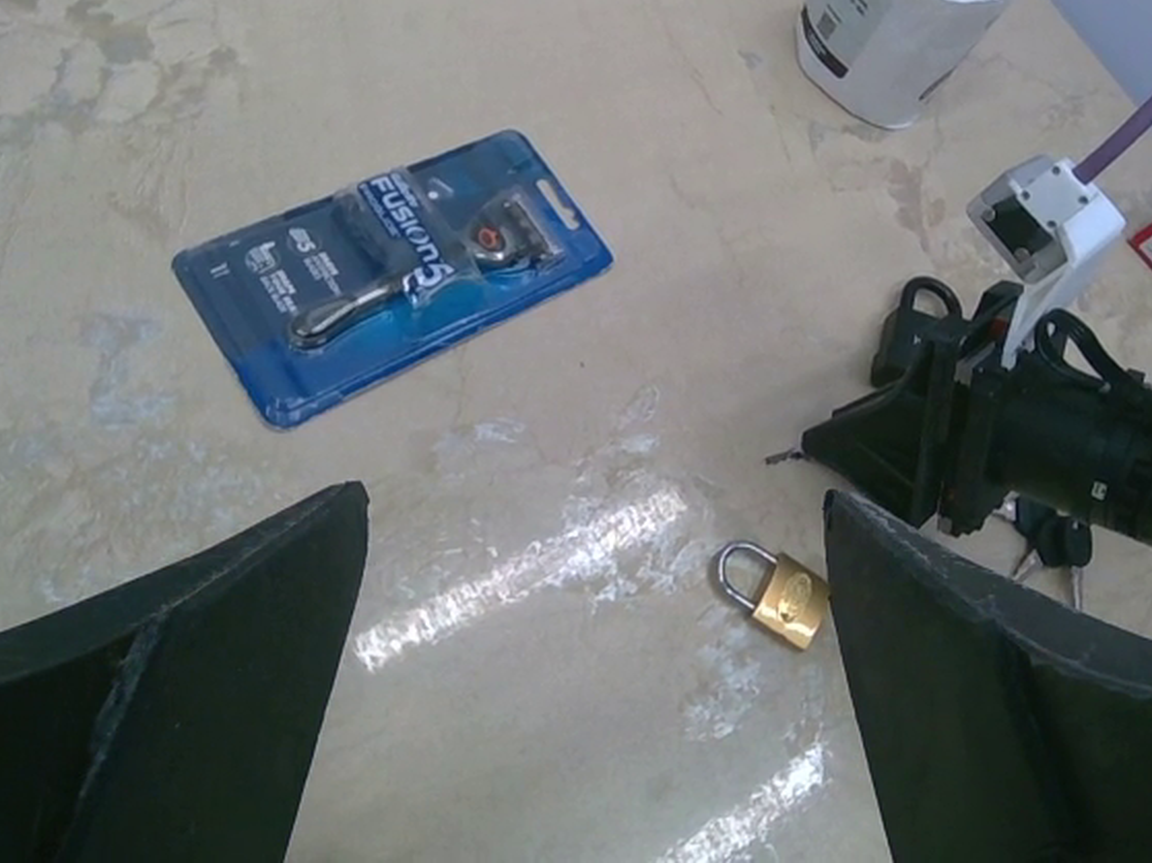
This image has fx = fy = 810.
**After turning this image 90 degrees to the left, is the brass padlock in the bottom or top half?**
top

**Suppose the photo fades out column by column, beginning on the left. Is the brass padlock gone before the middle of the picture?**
no

